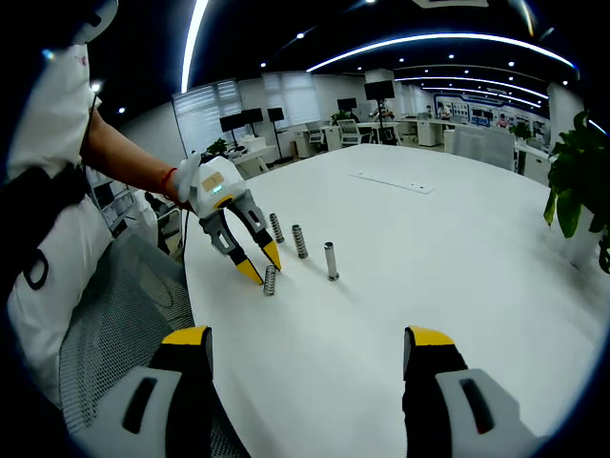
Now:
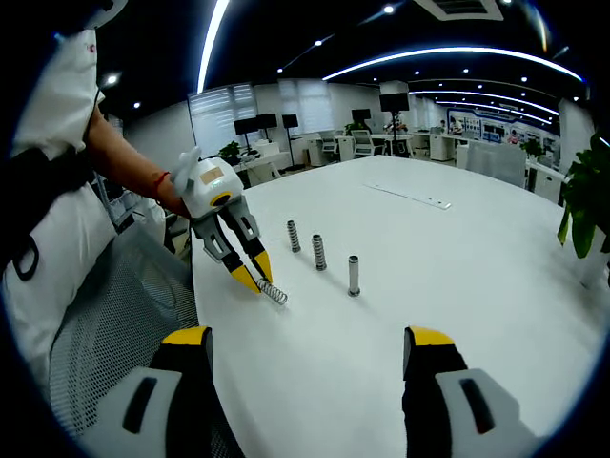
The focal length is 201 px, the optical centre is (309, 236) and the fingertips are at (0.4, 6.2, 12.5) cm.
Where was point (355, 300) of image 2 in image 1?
[338, 287]
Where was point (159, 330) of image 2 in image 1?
[158, 330]
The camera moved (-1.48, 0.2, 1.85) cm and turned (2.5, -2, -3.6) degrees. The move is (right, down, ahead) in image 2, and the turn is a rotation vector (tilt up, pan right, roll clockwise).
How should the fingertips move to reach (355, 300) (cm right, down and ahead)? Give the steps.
Same point in image 1: (338, 287)
Lens distortion: too large to triangulate
Depth by eye ≈ 25.2 cm
Right of the camera ≈ 6.2 cm
Down from the camera ≈ 8.4 cm
From the fingertips = (right, down, depth) − fingertips = (6.2, 8.4, 25.2) − (0.4, 6.2, 12.5) = (5.8, 2.2, 12.7) cm
Is that point where the fingertips would close? no
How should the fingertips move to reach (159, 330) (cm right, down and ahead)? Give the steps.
Same point in image 1: (158, 330)
Lens distortion: too large to triangulate
Depth by eye ≈ 20.8 cm
Right of the camera ≈ -21.7 cm
Down from the camera ≈ 13.7 cm
From the fingertips = (right, down, depth) − fingertips = (-21.7, 13.7, 20.8) − (0.4, 6.2, 12.5) = (-22.1, 7.5, 8.3) cm
Is that point where the fingertips would close? no
